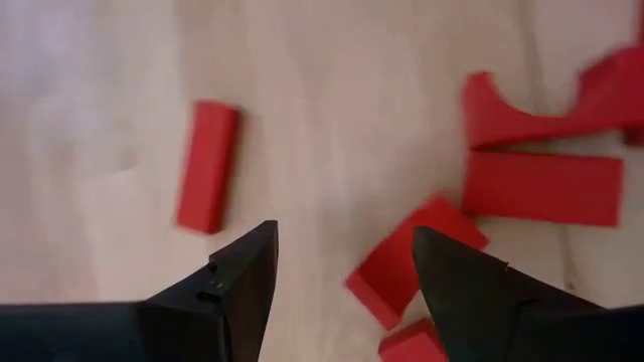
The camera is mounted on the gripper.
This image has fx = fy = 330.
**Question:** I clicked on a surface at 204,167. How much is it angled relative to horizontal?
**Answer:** 1 degree

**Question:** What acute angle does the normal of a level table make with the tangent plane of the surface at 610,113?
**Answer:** 65 degrees

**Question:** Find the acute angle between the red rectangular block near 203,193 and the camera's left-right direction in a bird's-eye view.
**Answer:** 78 degrees

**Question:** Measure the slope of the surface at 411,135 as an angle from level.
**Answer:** 0 degrees

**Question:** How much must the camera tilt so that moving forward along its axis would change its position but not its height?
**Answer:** 74 degrees

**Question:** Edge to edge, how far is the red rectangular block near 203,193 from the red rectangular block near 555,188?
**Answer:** 12 centimetres

